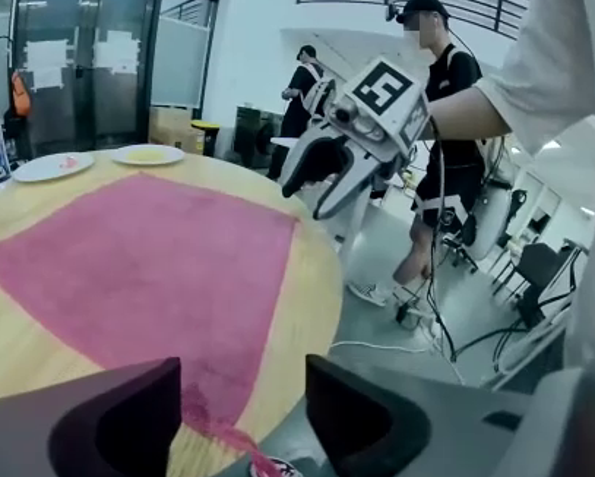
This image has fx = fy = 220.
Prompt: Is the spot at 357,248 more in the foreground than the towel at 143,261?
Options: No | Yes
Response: No

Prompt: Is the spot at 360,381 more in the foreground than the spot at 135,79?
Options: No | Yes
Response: Yes

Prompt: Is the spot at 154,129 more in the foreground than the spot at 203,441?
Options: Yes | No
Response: No

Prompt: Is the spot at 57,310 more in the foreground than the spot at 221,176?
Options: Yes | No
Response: Yes

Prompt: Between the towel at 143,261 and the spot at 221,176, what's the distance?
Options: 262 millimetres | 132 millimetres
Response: 262 millimetres

